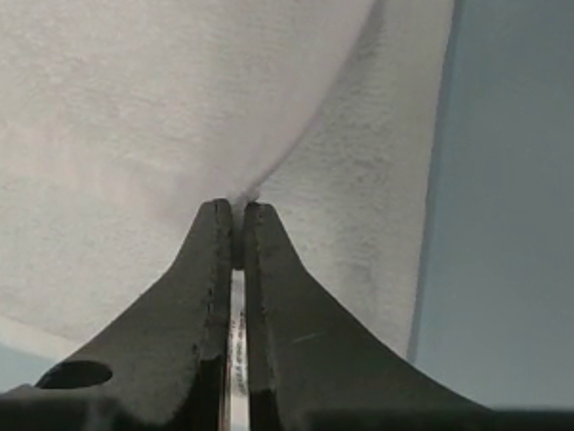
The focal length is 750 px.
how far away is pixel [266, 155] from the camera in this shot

The picture puts pixel [266, 155] at a depth of 8.4 inches.

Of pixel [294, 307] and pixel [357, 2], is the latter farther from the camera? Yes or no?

yes

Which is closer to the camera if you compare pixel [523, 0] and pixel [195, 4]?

Of pixel [523, 0] and pixel [195, 4], the one in front from the camera's view is pixel [523, 0].

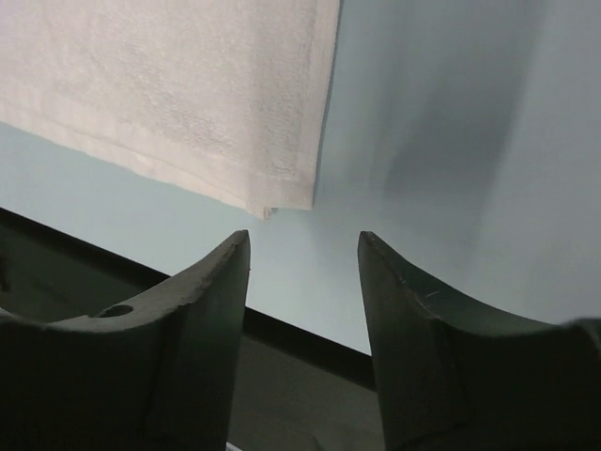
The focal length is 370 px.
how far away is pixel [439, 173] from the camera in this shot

The picture puts pixel [439, 173] at a depth of 6.1 inches.

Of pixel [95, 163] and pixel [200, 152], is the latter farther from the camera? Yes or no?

no

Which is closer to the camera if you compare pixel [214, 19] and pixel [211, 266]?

Of pixel [214, 19] and pixel [211, 266], the one in front from the camera's view is pixel [211, 266].

